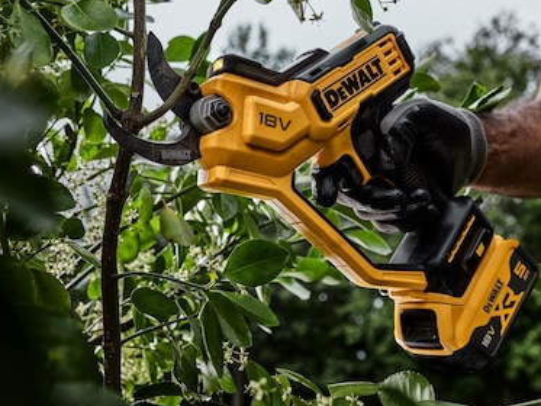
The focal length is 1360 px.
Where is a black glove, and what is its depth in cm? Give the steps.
Position in the image: (408, 166)
Edges: (321, 205), (482, 126)
Span in the image = sqrt((482 - 321)^2 + (205 - 126)^2) = 179 px
Real span: about 14.6 cm
Distance from the camera = focal length * real span / span in the image = 1360 * 14.6 / 179 = 110.9 cm
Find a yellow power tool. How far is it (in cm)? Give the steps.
Position in the image: (324, 131)
Edges: (150, 38), (509, 328)
Span in the image = sqrt((509 - 150)^2 + (328 - 38)^2) = 461 px
Real span: about 35.2 cm
Distance from the camera = focal length * real span / span in the image = 1360 * 35.2 / 461 = 103.8 cm
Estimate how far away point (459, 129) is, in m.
1.136
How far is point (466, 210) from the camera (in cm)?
113.7
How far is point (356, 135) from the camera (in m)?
1.064
